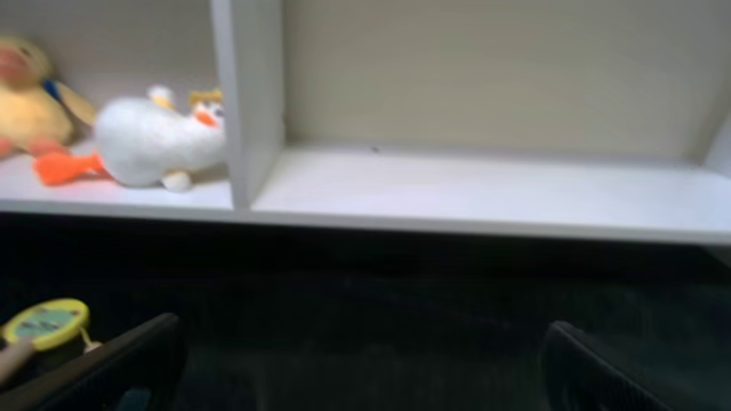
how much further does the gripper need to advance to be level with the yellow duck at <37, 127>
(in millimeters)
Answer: 281 millimetres
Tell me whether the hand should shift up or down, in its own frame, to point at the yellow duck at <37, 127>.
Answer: down
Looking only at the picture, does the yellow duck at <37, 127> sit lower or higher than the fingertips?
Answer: higher
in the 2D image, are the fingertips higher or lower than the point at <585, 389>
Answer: higher
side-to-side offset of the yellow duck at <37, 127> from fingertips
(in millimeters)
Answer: 327 millimetres left
